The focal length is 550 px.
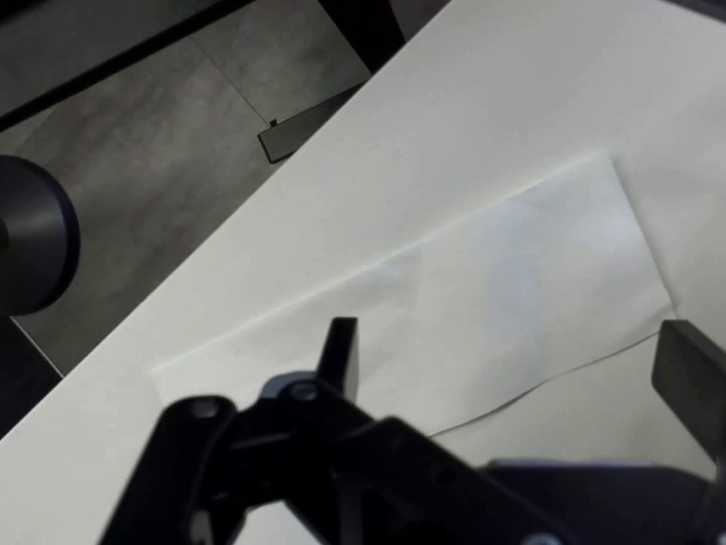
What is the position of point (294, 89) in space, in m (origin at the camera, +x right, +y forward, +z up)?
(-0.139, 1.155, 0.376)

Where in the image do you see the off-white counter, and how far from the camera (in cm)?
[396, 167], 24.5 cm

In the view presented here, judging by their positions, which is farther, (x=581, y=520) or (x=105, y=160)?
(x=105, y=160)

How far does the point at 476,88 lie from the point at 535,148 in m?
0.036

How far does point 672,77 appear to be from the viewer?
0.218 meters

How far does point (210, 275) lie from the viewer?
26.8cm

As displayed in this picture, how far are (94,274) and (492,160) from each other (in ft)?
4.080

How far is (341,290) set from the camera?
0.839 ft

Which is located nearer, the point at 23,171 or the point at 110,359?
the point at 110,359

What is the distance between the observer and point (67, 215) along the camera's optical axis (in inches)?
50.34

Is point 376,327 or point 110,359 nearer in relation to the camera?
point 376,327

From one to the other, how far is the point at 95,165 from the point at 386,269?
1198 millimetres

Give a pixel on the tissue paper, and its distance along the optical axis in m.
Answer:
[517, 281], 0.239 m

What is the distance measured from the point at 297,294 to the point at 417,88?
10.7 centimetres

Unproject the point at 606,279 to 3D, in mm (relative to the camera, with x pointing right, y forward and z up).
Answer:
(104, 232, -3)

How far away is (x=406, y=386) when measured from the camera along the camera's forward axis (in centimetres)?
25.4

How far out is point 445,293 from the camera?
0.808ft

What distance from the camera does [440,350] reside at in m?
0.249

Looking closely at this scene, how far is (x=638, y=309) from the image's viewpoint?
9.06 inches
